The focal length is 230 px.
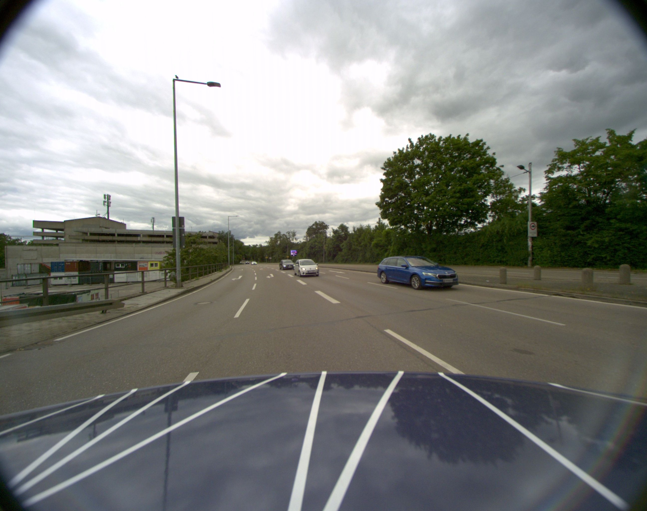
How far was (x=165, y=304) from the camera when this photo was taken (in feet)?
30.1

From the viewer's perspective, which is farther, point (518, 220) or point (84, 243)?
point (84, 243)

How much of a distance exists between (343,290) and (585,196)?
1809 centimetres

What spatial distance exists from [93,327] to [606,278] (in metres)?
22.1

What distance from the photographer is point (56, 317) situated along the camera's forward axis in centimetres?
545

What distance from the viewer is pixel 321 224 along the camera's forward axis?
71.9 metres

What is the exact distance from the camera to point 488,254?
2165 cm

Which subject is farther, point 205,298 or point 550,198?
point 550,198

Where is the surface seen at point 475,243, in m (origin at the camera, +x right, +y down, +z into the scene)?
(15.32, -1.50, 23.14)

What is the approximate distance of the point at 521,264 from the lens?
19.1 metres

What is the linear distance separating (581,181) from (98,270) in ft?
289

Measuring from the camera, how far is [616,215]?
14.4 meters

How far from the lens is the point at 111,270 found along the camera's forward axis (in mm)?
59983

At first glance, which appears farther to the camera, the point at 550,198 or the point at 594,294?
the point at 550,198

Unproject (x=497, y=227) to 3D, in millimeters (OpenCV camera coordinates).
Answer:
(15314, -2723, 20110)

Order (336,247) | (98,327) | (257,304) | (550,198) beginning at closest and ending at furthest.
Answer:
(98,327)
(257,304)
(550,198)
(336,247)

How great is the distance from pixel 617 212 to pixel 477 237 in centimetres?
882

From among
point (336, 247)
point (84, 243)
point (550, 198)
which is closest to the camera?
point (550, 198)

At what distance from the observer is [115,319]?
6.74 m

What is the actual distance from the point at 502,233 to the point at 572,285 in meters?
11.9

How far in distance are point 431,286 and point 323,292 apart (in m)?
4.64

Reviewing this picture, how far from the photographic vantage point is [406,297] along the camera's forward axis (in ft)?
28.1

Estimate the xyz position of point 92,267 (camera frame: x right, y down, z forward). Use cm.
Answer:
(-6384, 258, 6249)
